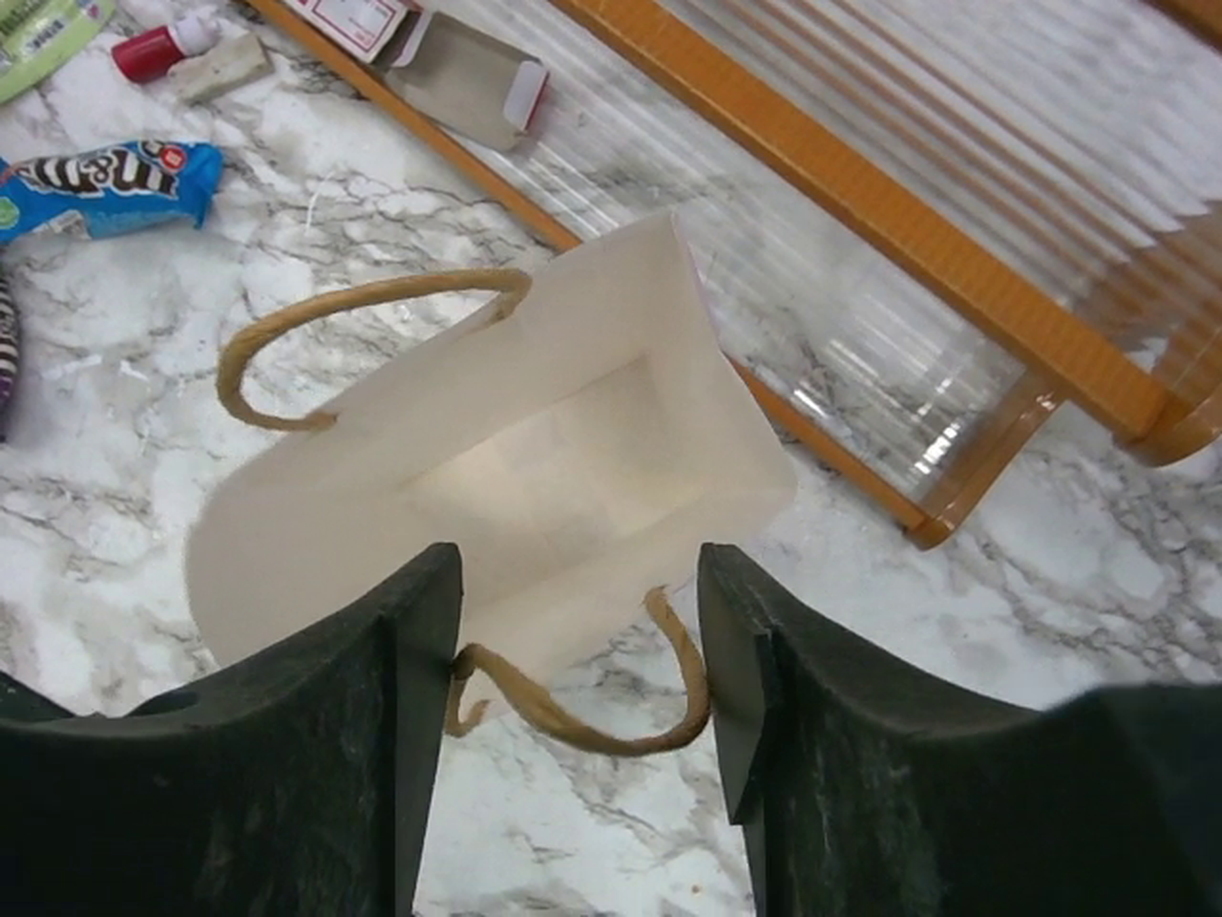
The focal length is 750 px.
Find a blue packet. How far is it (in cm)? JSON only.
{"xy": [128, 186], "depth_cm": 38.0}
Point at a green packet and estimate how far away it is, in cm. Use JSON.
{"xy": [44, 33], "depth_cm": 42.7}
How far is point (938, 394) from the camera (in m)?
0.393
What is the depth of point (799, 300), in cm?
40.0
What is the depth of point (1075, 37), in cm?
41.3
